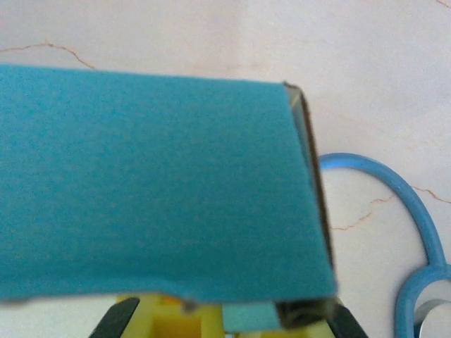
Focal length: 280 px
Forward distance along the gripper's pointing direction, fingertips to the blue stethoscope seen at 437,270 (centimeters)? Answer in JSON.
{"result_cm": 5.2}
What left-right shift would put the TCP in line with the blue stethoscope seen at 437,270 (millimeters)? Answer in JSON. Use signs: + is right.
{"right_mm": 126}
